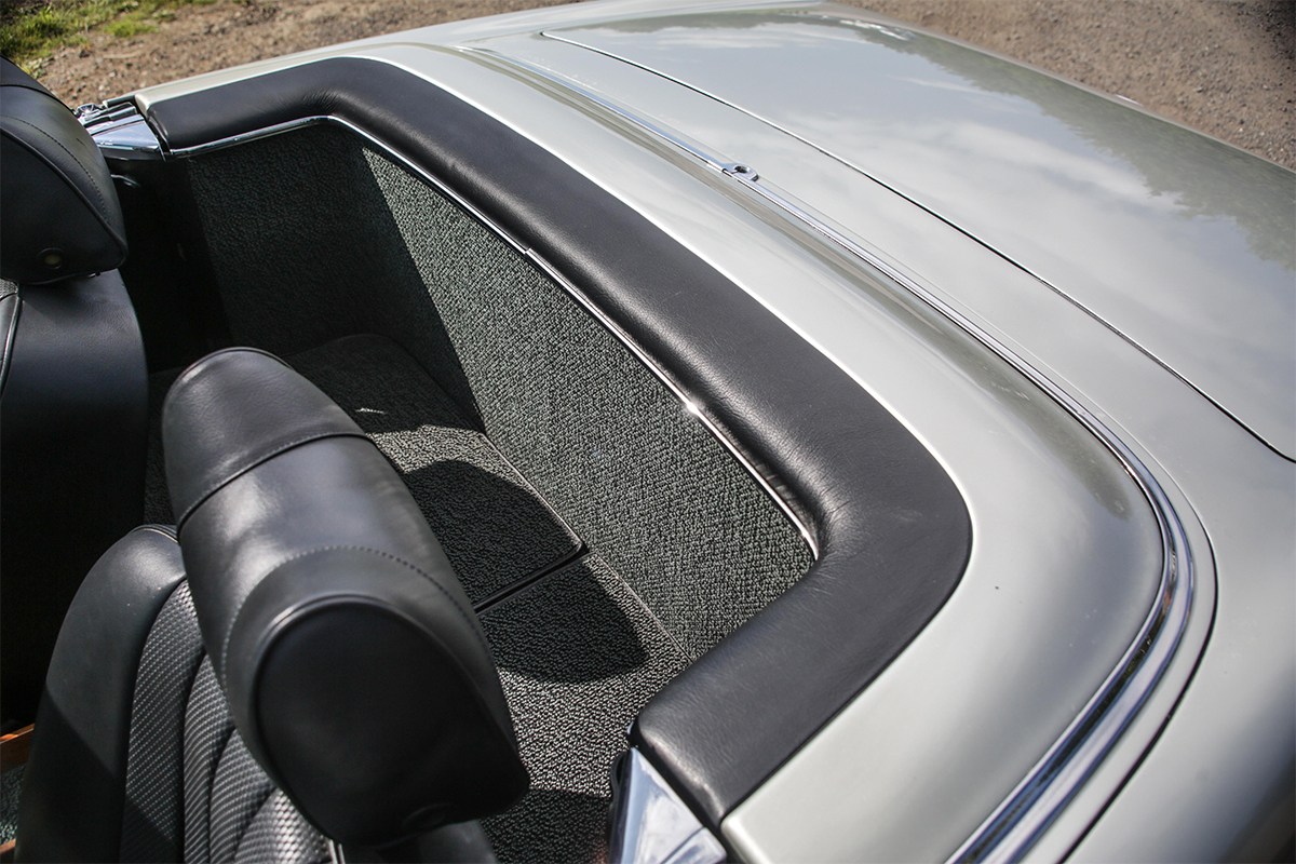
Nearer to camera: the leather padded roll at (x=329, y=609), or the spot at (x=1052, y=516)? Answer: The leather padded roll at (x=329, y=609).
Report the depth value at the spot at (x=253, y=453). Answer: 617 millimeters.
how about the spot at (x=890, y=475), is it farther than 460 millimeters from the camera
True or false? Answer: True.
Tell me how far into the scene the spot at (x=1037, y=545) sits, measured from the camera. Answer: 618 millimeters.
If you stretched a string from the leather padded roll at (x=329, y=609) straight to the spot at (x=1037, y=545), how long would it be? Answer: 388 millimeters.
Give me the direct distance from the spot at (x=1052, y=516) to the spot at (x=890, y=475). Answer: 95 millimeters.
